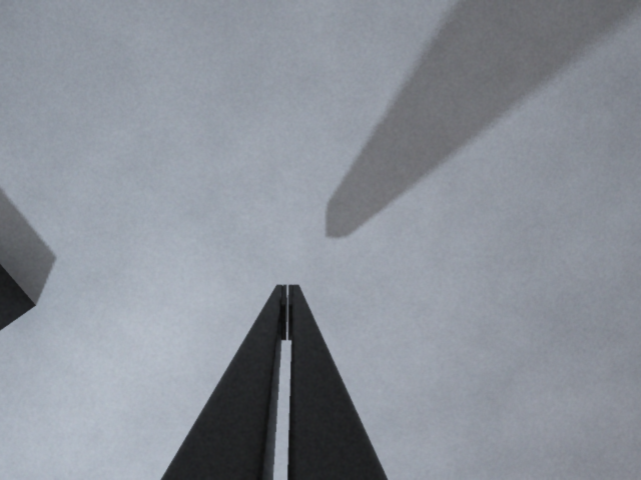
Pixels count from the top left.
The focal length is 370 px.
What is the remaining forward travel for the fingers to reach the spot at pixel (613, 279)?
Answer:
33 mm
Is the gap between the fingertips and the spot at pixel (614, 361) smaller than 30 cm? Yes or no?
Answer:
yes
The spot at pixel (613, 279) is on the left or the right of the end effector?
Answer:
right
